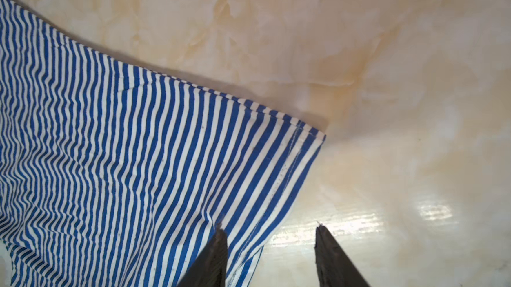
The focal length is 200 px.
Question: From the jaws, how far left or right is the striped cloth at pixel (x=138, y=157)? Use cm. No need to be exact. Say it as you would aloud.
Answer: Thirteen centimetres left

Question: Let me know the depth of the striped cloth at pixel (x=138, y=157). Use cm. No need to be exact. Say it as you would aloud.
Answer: Eighteen centimetres

